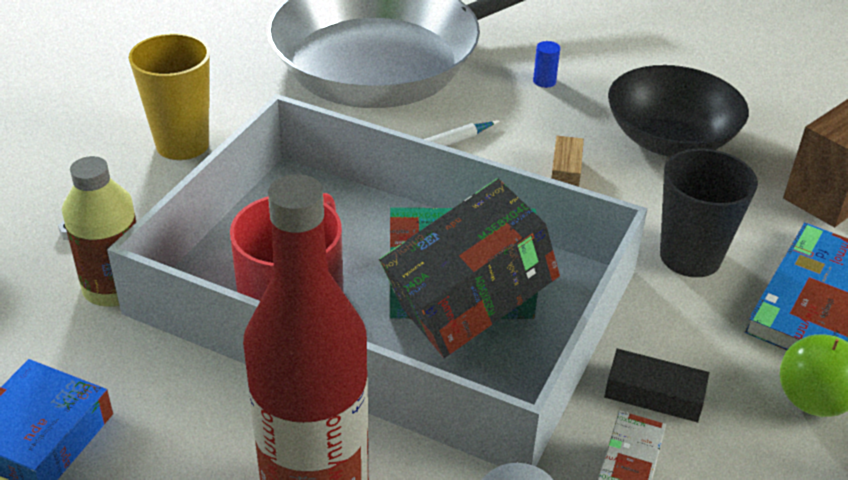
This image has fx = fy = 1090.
Estimate depth: the cylinder at [546, 64].

120.9 centimetres

What is the depth value of the bottle at [96, 226]?

89.0 centimetres

Taking 40 centimetres as the threshold, is the spot at [846, 349] beyond it from the camera? True or false?

true

What distance separates the block at [657, 385] from the camera?

86.6 centimetres

